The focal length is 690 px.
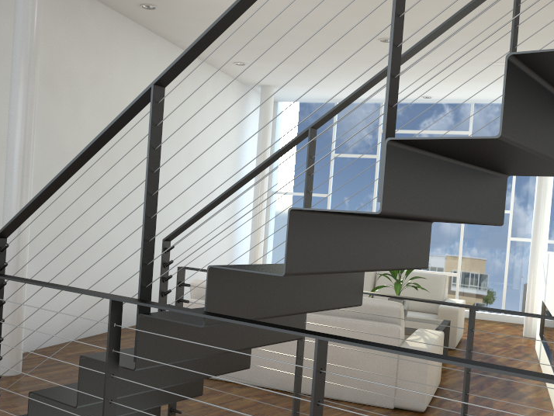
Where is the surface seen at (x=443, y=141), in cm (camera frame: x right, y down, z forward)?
(36, -14, 153)

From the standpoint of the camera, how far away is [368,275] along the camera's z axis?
6.47 m

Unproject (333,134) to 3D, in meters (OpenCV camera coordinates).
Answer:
(0.67, -0.88, 8.40)

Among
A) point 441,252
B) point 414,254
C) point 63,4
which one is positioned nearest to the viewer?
point 414,254

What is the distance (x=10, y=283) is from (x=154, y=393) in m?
1.38

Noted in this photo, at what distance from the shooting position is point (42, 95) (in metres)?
4.30

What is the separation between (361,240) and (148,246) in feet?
2.04

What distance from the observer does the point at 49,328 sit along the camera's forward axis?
4492 millimetres

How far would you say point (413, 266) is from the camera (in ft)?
7.70

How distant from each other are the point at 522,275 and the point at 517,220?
608mm

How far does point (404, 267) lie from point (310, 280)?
1.02 feet

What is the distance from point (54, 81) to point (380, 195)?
134 inches

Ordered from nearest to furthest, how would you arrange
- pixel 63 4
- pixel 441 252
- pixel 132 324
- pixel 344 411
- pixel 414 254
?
1. pixel 414 254
2. pixel 344 411
3. pixel 63 4
4. pixel 132 324
5. pixel 441 252

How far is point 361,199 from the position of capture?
326 inches

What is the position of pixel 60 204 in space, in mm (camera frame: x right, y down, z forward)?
(-1455, -24, 4543)

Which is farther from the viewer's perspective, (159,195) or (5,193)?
(159,195)

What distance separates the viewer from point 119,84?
17.0 ft

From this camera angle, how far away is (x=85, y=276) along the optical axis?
4.87m

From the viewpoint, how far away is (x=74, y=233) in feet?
15.5

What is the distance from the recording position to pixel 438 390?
4184 millimetres

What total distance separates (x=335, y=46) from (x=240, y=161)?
2.24 metres

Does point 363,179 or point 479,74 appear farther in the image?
point 363,179

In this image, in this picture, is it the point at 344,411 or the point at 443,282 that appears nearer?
the point at 344,411
